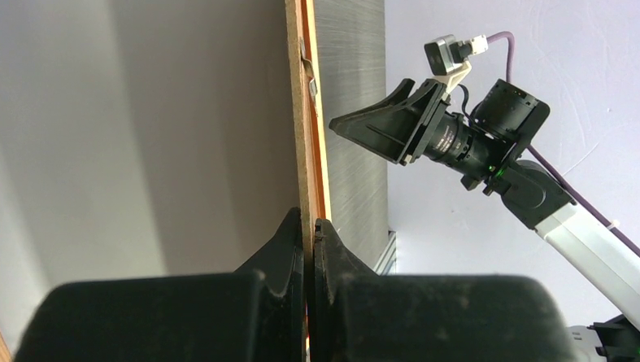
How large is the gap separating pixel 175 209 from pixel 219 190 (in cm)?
4.4

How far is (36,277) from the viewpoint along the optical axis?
0.168 m

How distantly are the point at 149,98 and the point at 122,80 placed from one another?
0.76 inches

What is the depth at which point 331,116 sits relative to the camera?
473 millimetres

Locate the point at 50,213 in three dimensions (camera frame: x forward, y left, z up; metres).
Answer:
(0.172, 0.133, -0.016)

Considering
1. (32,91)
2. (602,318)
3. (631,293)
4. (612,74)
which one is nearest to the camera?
(32,91)

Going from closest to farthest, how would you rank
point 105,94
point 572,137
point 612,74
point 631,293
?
point 105,94, point 631,293, point 612,74, point 572,137

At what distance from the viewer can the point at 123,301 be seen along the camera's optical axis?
32 mm

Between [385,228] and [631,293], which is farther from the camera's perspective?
[385,228]

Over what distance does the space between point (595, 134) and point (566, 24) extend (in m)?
0.201

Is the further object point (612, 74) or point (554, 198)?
point (612, 74)

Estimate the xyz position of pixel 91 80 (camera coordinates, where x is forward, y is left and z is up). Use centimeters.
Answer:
(18.6, 12.2, 5.4)

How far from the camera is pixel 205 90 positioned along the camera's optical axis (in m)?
0.259

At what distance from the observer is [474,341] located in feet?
0.100

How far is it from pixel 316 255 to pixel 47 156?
152 mm

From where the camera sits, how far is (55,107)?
17.1cm

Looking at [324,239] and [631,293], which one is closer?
[324,239]

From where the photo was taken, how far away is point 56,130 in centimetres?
17.2

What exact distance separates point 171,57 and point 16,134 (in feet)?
0.340

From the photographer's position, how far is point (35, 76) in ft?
0.534

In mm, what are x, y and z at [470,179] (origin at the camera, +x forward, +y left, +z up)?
(466, -201, 2)

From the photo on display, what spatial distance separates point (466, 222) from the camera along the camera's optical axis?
0.772 m

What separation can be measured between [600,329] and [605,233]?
0.143 meters
